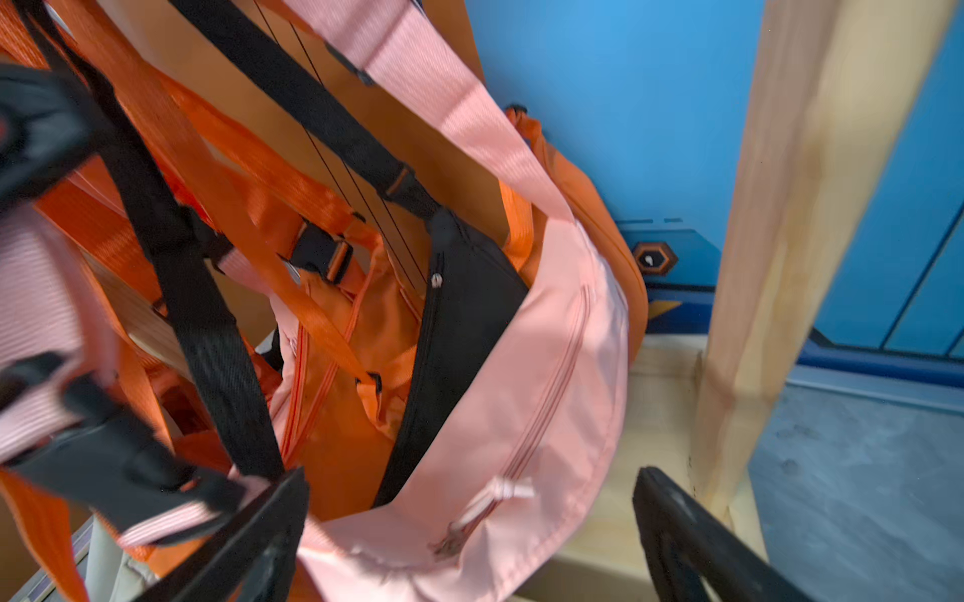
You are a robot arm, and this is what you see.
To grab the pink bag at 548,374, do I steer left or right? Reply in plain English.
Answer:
Horizontally, the pink bag at 548,374 is offset from the gripper to the right.
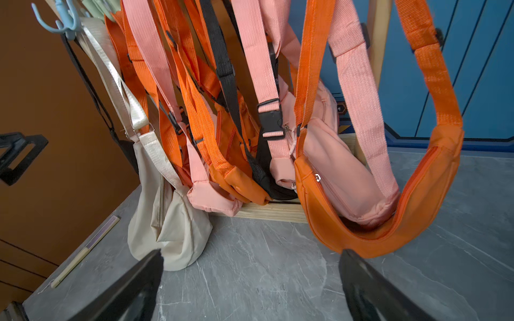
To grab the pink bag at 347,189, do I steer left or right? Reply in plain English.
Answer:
Horizontally, the pink bag at 347,189 is offset from the gripper to the right.
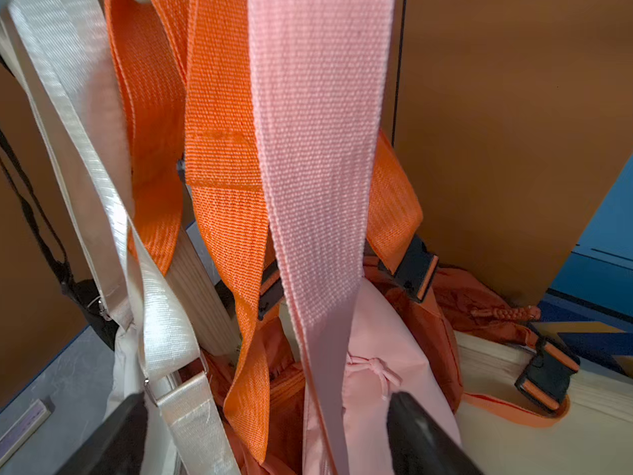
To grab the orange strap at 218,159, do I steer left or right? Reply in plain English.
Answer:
Horizontally, the orange strap at 218,159 is offset from the gripper to the left.
